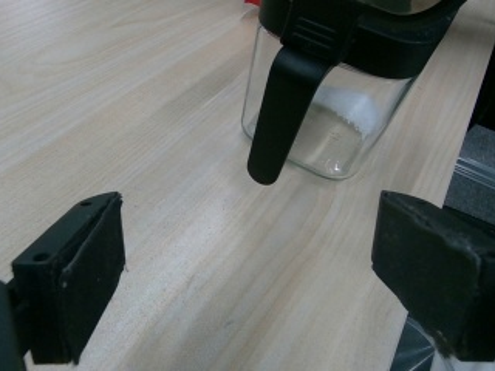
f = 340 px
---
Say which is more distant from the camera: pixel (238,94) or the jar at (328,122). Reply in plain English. Pixel (238,94) is further away.
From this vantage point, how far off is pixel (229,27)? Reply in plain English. Roughly 284 mm from the viewpoint.
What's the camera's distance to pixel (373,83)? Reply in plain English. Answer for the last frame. Around 141 mm.
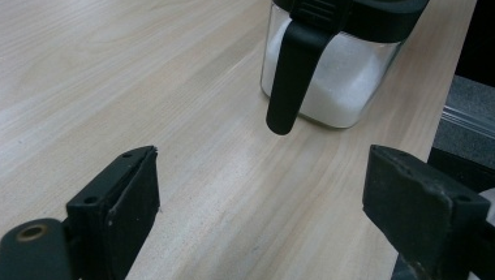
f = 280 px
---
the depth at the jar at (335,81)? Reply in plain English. About 161 mm.
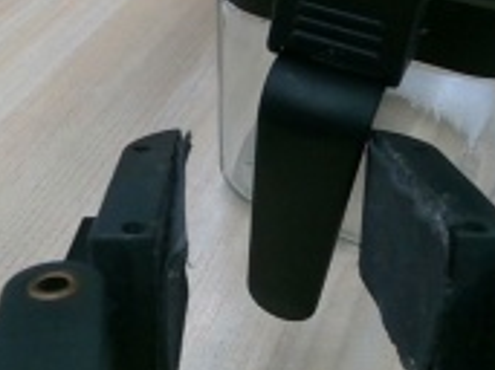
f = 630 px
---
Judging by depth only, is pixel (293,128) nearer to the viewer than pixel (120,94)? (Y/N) Y
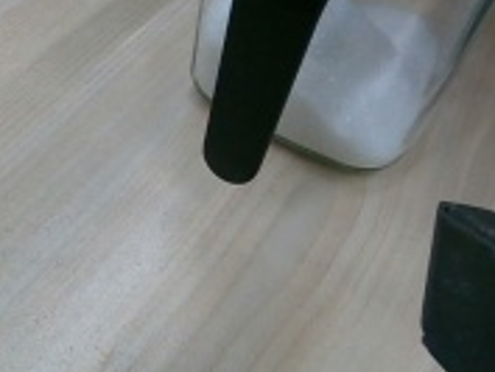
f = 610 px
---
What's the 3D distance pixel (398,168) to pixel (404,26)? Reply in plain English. Estimated: 57 mm.
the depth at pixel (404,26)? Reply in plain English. Close to 152 mm.
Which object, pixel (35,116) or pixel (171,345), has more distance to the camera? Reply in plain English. I'd go with pixel (35,116).
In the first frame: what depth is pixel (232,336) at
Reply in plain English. Maybe 131 mm.
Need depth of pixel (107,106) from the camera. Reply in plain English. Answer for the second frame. Its depth is about 187 mm.
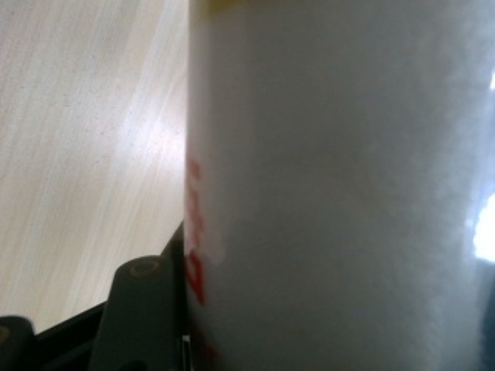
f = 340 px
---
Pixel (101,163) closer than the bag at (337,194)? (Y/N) N
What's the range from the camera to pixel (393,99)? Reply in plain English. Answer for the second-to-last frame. About 170 mm.
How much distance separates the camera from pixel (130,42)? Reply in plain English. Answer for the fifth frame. Depth: 227 mm.
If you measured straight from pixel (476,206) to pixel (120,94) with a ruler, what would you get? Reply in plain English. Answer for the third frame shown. I get 154 mm.
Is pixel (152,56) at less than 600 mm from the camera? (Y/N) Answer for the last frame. Y
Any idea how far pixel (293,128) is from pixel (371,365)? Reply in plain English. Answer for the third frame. About 74 mm apart.
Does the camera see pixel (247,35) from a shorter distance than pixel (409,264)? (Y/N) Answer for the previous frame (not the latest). Y
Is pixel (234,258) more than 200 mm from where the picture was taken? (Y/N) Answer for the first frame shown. N
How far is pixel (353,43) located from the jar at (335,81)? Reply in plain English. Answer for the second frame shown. Looks like 25 mm.
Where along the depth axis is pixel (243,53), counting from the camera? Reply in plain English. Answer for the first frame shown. The camera is 261 mm from pixel (243,53).
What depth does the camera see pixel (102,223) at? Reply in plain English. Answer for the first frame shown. It's 79 mm away.
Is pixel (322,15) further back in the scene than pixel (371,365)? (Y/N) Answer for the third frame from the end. N
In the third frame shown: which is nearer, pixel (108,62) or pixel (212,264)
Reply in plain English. Looks like pixel (212,264).
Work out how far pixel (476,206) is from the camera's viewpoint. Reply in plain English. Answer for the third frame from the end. Pixel (476,206) sits about 76 mm away.
